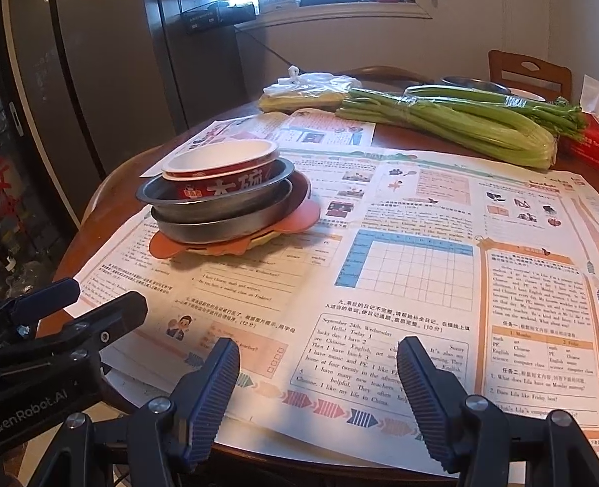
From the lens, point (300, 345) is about 19.9 cm away.
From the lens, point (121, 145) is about 102.8 cm away.
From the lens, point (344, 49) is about 123.6 cm away.
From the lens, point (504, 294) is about 19.8 cm away.
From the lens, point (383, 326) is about 19.9 cm away.
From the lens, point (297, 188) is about 28.3 cm away.
